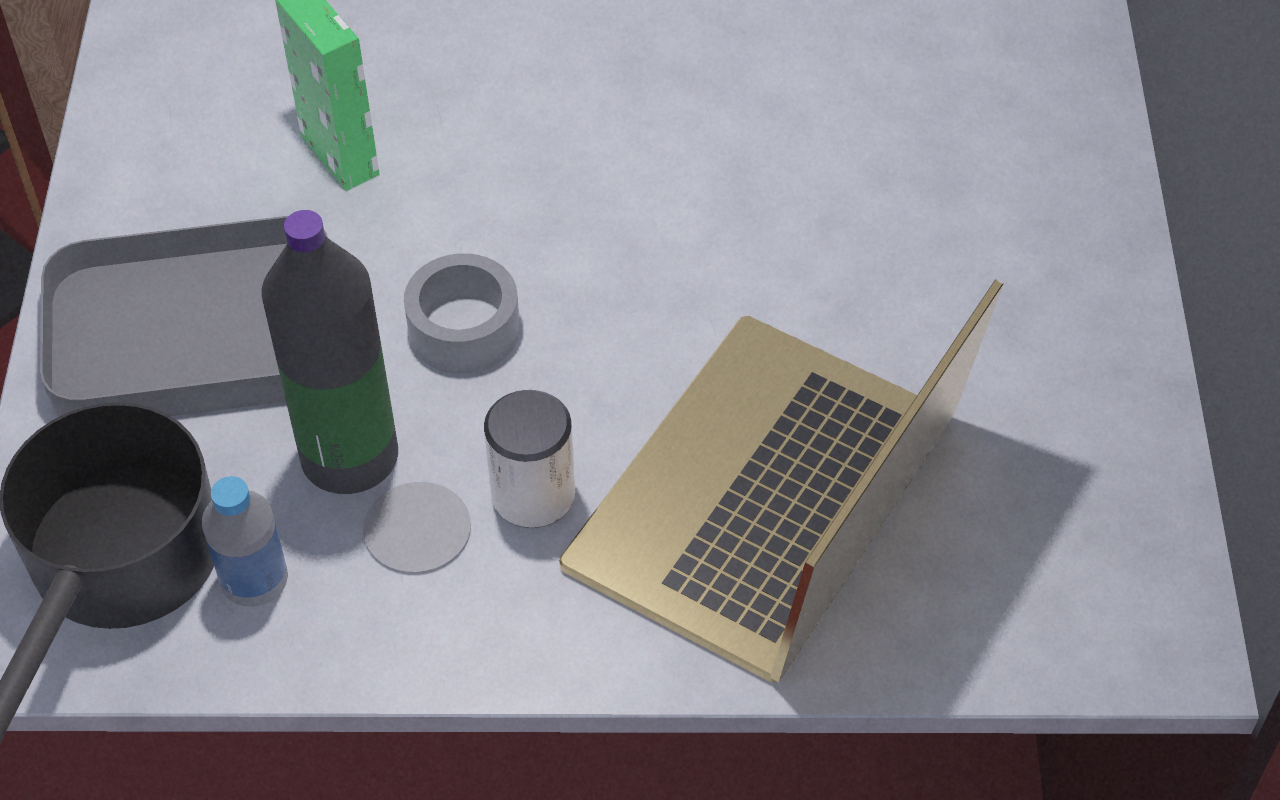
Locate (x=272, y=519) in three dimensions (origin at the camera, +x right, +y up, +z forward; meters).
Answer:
(-0.303, -0.098, 1.773)

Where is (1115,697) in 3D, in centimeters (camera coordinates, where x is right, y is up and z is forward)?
(39.2, -24.5, 177.3)

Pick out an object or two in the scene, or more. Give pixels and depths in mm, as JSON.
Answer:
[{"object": "coaster", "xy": [417, 528], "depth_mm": 1870}]

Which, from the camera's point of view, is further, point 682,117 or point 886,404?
point 682,117

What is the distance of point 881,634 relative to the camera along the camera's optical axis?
5.937 feet

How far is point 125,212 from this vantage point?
209.4 cm

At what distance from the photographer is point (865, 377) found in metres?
1.955

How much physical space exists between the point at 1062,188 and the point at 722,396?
0.427 meters

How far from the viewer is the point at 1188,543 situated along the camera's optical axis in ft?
6.107

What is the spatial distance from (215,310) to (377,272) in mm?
156

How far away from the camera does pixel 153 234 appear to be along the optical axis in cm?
202.6

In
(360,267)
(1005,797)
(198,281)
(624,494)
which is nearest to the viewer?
(360,267)

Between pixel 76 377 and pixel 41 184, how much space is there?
1502mm

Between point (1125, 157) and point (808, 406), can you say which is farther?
point (1125, 157)

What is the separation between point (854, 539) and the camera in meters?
1.743

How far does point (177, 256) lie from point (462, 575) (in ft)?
1.504

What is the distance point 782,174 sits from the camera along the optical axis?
2.118 metres

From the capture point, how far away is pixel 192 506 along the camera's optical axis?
1.885 m
